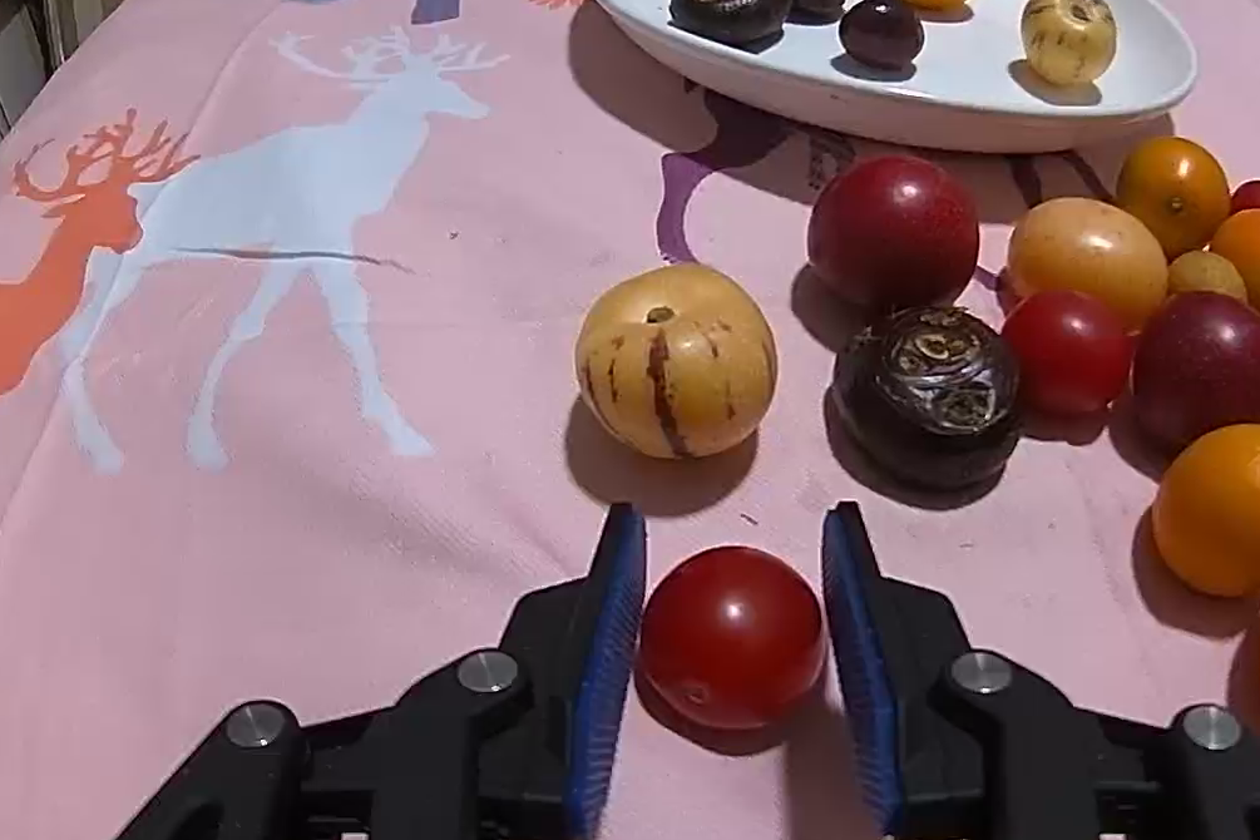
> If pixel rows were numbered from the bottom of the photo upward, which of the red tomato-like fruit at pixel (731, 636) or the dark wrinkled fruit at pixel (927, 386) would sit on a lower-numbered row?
The red tomato-like fruit
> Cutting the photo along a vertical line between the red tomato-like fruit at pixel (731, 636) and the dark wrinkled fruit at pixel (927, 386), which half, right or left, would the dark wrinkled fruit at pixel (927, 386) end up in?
Right
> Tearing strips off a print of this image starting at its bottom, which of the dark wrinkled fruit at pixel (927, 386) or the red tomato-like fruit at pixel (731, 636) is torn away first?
The red tomato-like fruit
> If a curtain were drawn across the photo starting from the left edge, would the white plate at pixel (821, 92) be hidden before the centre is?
No
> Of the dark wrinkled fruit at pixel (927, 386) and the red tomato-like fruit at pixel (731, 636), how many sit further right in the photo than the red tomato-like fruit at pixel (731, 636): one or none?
One
